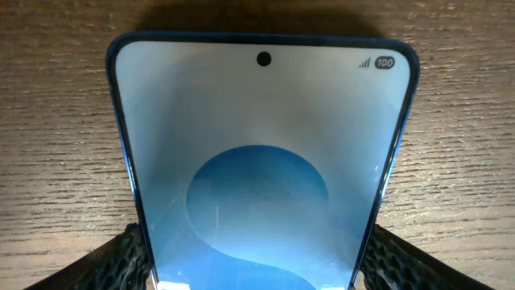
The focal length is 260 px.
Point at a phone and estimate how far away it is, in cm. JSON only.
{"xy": [261, 117], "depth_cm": 6.5}
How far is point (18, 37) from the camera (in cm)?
6.8
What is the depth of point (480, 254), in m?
0.11
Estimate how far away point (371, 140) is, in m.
0.07
